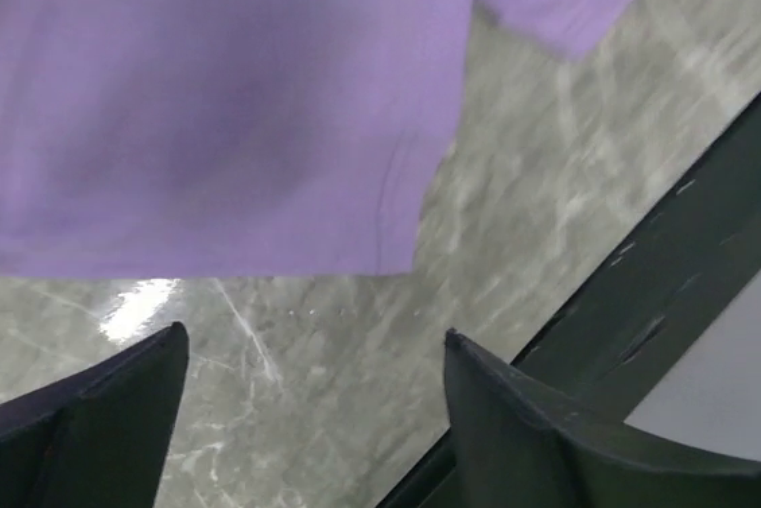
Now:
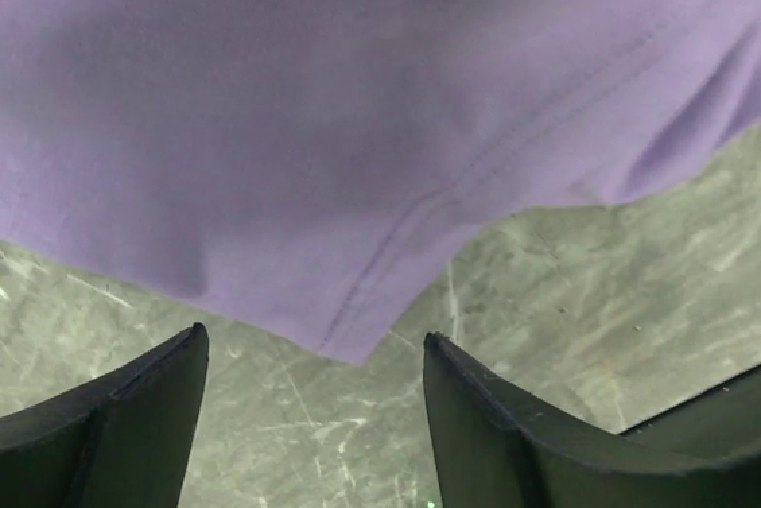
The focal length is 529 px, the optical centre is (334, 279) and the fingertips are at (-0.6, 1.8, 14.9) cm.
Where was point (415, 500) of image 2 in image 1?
out of view
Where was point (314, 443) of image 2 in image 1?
[187, 476]
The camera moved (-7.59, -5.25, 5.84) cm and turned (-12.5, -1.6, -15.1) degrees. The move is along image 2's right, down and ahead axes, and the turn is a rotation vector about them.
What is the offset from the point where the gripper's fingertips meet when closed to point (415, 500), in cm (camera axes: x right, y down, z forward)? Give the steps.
Same point in image 1: out of view, so can't triangulate
Estimated depth ≈ 27.8 cm
Right of the camera = (x - centre x) * depth / focal length = (415 - 334) * 27.8 / 529 = 4.3 cm
Down from the camera = (y - centre y) * depth / focal length = (500 - 279) * 27.8 / 529 = 11.6 cm
From the fingertips = (right, down, depth) - fingertips = (4.3, 11.6, 27.8) - (-0.6, 1.8, 14.9) = (4.9, 9.8, 12.9) cm
Between the fingers? no
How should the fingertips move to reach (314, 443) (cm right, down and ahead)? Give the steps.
Same point in image 1: (187, 476)
Lens distortion: small
Without the rotation = (187, 476) rotated by (12.5, 1.6, 15.1) degrees = (180, 313)
Disparity in x = 180 - 314 = -134 px
Pixels from centre = 180 - 334 = -154 px
Depth = (focal length * move right - pixels from centre * move ahead) / disparity = (529 * (-7.59) - (-154) * 5.84) / (-134) = (-4015.11 - (-899.36)) / (-134) = -3115.75 / (-134) = 23.3 cm
Right of the camera = (x - centre x) * depth / focal length = (314 - 334) * 23.3 / 529 = -0.9 cm
Down from the camera = (y - centre y) * depth / focal length = (443 - 279) * 23.3 / 529 = 7.2 cm
From the fingertips = (right, down, depth) - fingertips = (-0.9, 7.2, 23.3) - (-0.6, 1.8, 14.9) = (-0.3, 5.4, 8.4) cm
Between the fingers? no
